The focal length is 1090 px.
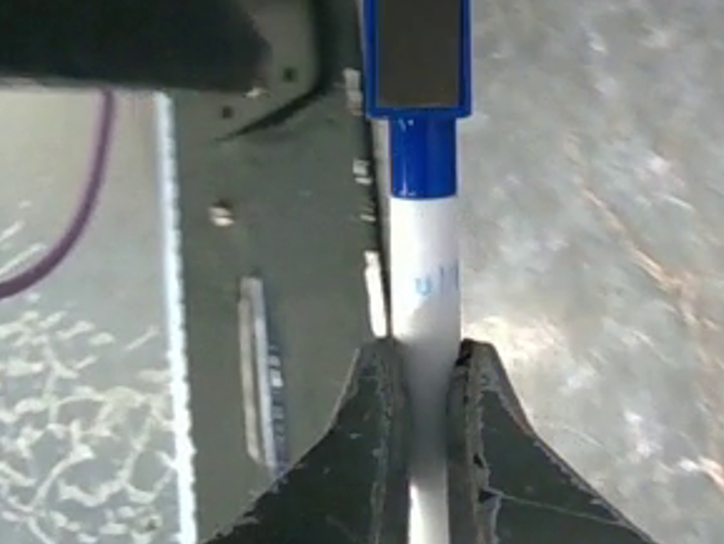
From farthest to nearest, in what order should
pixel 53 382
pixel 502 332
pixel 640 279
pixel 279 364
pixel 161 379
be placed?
pixel 53 382, pixel 161 379, pixel 279 364, pixel 502 332, pixel 640 279

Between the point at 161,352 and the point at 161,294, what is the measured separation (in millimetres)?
25

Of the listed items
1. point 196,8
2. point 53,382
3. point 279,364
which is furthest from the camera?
point 53,382

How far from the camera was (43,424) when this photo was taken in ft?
1.765

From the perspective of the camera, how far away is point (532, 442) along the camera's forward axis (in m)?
0.104

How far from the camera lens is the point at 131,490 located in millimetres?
472

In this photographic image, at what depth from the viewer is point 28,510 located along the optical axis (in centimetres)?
54.0

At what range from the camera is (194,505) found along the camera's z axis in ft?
1.434

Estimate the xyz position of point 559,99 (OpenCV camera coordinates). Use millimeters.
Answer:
(60, -52, 319)

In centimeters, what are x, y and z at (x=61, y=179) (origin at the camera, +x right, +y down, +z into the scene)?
(-14.9, -4.7, 55.4)

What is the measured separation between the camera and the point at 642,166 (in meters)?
0.295

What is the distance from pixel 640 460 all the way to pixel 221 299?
199mm

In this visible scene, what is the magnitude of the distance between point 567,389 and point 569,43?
0.103m

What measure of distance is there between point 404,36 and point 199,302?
0.325 meters

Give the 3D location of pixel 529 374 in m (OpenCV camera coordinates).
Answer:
(0.050, 0.030, 0.318)

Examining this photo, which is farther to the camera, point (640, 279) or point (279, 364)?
point (279, 364)

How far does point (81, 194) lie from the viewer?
534 mm

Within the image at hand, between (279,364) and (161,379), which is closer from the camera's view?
(279,364)

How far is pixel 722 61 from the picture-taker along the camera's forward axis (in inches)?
10.97

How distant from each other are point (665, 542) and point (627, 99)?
12.2 centimetres

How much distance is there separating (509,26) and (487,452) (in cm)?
25.6

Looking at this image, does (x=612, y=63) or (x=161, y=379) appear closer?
(x=612, y=63)

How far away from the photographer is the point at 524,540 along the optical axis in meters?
0.081
